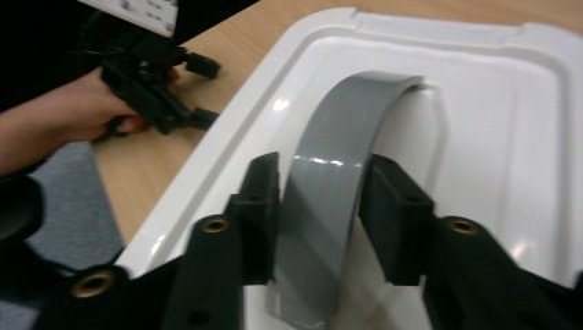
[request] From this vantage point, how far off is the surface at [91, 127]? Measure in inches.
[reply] 12.5 inches
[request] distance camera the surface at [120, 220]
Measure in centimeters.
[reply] 29.3 centimeters
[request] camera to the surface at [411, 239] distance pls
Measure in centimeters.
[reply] 7.6 centimeters
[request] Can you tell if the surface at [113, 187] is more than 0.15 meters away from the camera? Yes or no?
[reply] yes
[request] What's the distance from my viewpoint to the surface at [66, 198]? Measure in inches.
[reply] 42.8 inches
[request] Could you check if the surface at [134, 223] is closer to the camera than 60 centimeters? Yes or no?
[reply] yes
